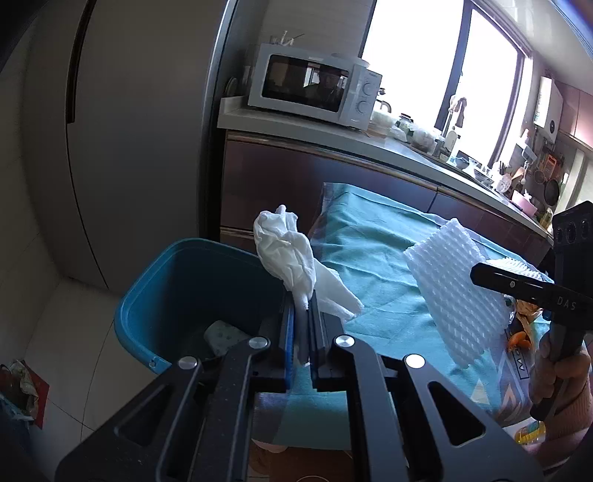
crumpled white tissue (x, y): (289, 251)
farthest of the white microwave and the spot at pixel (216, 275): The white microwave.
